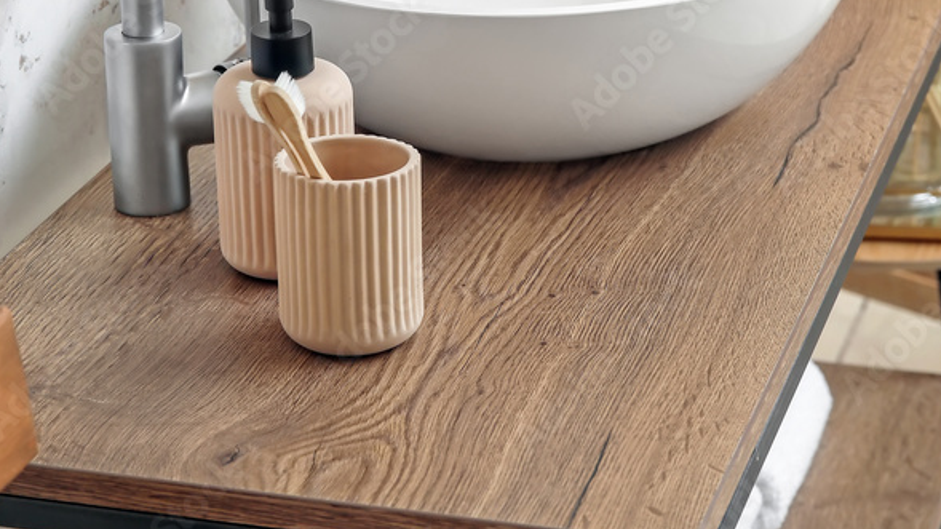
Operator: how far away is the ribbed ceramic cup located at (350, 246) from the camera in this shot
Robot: Somewhere near 1.43 meters.
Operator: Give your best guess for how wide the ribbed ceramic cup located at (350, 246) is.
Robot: Approximately 0.08 meters.
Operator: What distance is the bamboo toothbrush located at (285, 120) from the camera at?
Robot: Around 1.44 meters.
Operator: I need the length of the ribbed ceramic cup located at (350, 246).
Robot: It comes to about 0.11 meters.
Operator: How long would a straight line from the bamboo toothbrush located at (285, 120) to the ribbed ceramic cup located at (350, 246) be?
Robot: Approximately 0.07 meters.
